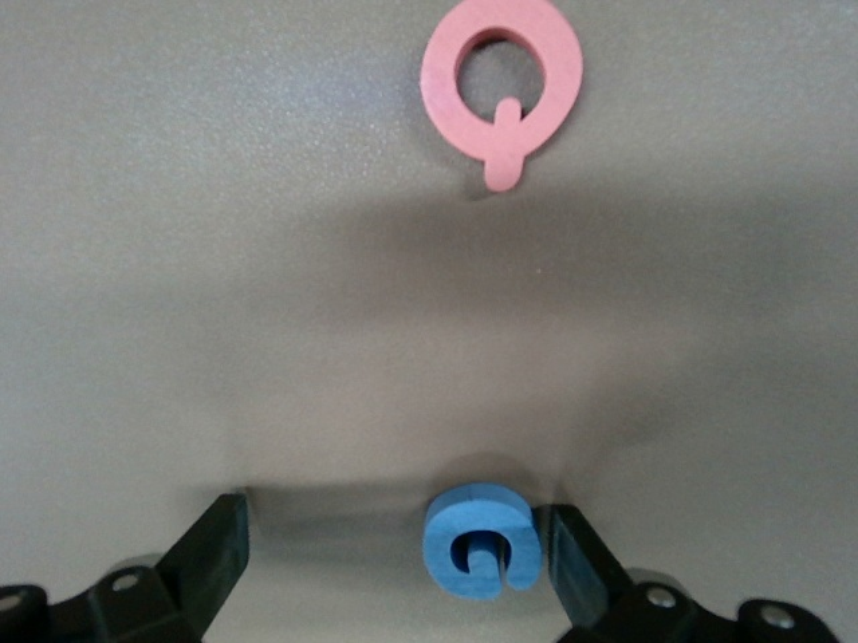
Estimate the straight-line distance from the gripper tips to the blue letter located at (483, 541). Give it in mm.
approx. 35 millimetres

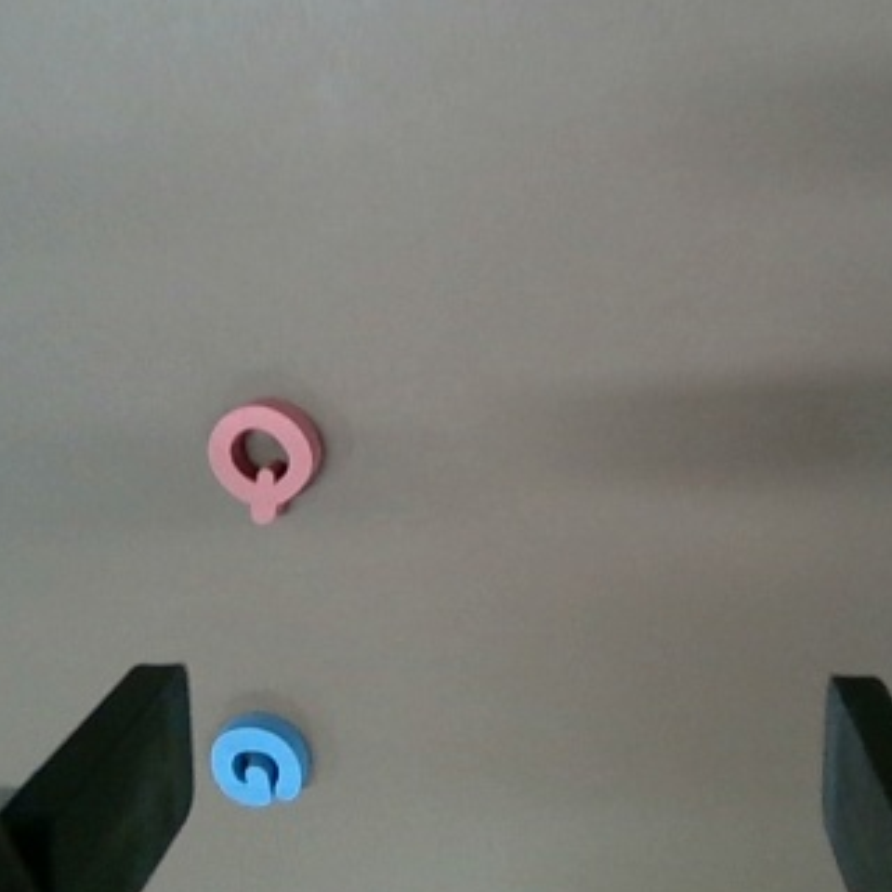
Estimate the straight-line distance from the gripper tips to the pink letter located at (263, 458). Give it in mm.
approx. 197 millimetres

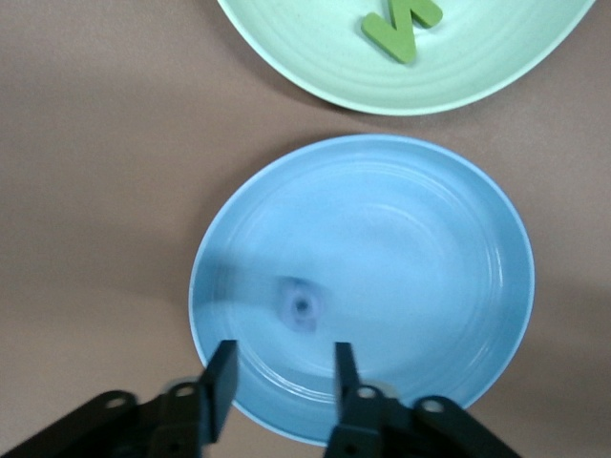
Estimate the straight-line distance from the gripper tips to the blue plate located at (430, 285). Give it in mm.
approx. 114 millimetres

